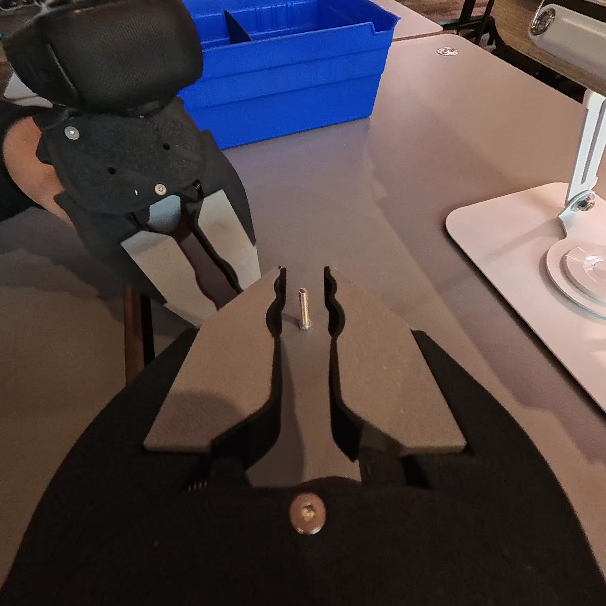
The estimated depth of pixel (584, 514) from the camera is 0.170 metres.
The distance from the camera to the grey table seen at (397, 169) exceeds that to the small steel bolt seen at (303, 308) by 0.130 metres.
The direct distance between the grey table seen at (397, 169) and the blue divided bin seen at (284, 60) works out to 0.161 metres.
The blue divided bin seen at (284, 60) appears at a camera distance of 0.313 metres.
Relative to the camera, pixel (359, 377) sits at a depth of 0.079 metres.
Between pixel (548, 275) and pixel (17, 185), the object deeper in the scene is pixel (548, 275).
The straight-line distance between the small steel bolt seen at (303, 308) and pixel (17, 185) is 0.196 metres.
